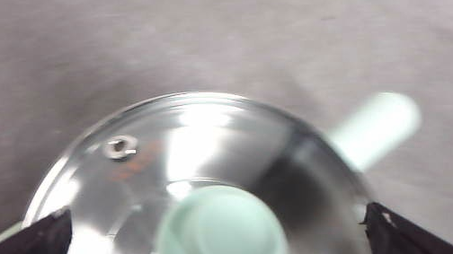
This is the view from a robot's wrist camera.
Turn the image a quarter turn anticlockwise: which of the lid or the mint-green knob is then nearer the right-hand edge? the mint-green knob
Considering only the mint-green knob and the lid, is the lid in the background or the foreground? the background
